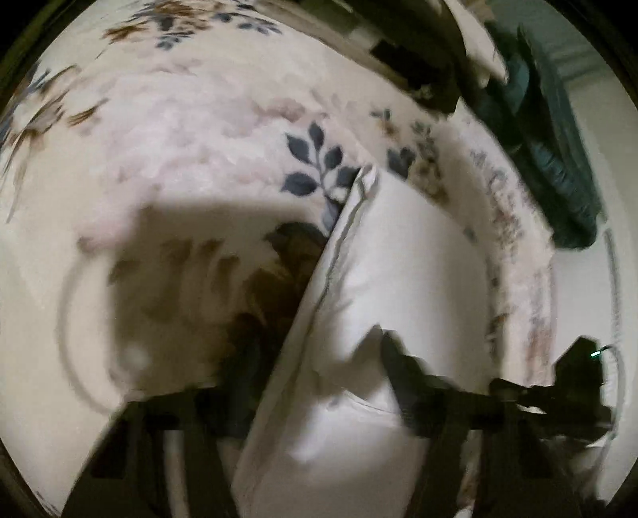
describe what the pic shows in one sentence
A wrist or gripper camera looks down at a white piece of fabric lying on a floral bed cover, with black gripper jaws at the bottom and dark green fabric at the upper right.
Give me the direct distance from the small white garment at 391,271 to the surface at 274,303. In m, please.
About 0.082 meters apart.
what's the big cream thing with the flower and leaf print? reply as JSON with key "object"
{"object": "floral bed cover"}
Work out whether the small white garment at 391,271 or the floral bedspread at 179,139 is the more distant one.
I'd go with the small white garment.
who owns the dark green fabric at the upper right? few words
Can't tell from the photo.
